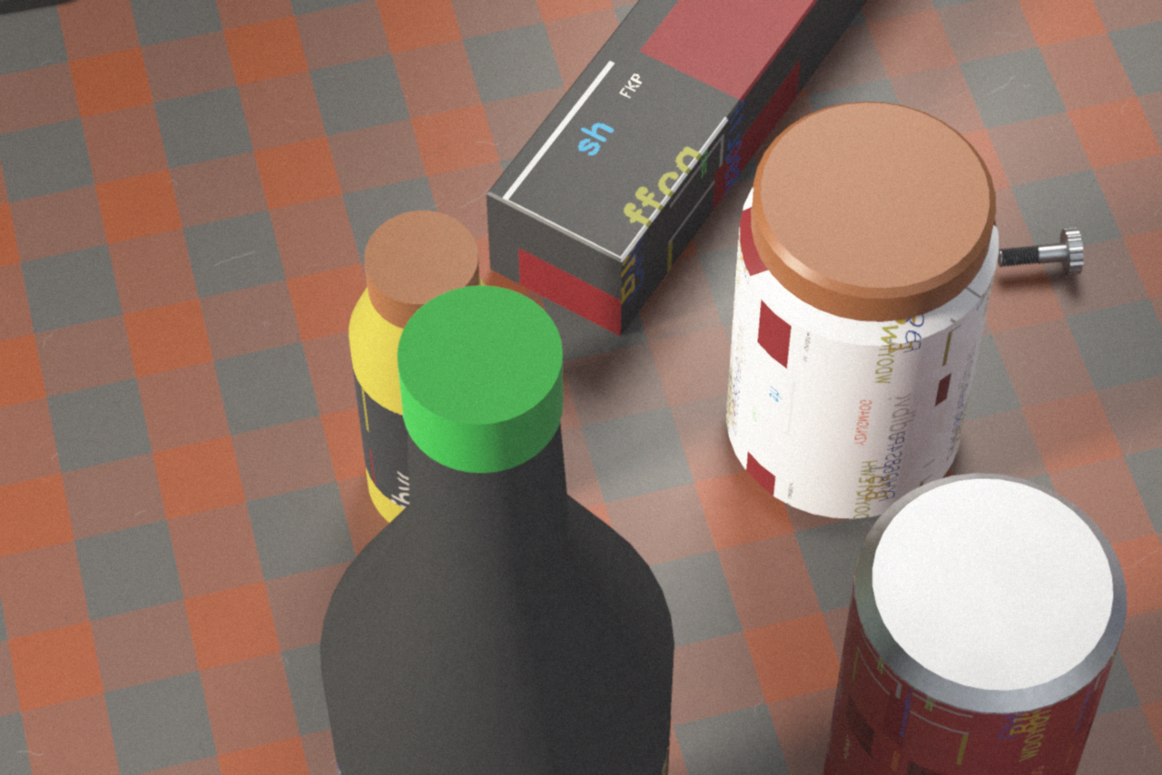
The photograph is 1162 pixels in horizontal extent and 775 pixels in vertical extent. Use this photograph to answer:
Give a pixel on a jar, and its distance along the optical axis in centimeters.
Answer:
(859, 307), 76.3 centimeters

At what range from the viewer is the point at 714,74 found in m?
0.89

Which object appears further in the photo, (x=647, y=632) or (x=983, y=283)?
(x=983, y=283)

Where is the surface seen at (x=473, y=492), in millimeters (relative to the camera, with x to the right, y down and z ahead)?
(-20, 19, 544)

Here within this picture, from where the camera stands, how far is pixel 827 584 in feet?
2.77

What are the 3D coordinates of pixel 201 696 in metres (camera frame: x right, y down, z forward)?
(-0.107, 0.087, 0.827)

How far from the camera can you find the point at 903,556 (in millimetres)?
711

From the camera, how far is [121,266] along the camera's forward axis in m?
0.91

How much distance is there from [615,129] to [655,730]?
29.9 cm

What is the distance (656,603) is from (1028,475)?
268 mm

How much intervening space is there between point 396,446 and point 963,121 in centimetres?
23.5

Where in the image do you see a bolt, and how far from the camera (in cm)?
(1048, 253), 89.6 cm

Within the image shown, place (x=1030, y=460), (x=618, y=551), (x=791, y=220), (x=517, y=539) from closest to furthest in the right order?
(x=517, y=539) → (x=618, y=551) → (x=791, y=220) → (x=1030, y=460)

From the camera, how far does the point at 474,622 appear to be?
22.80 inches

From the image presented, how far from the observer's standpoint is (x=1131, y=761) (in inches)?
32.11

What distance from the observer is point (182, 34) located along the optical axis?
0.95 m

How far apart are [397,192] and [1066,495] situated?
0.23 metres

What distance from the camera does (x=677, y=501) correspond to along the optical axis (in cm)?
86.1

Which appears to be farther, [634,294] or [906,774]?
[634,294]
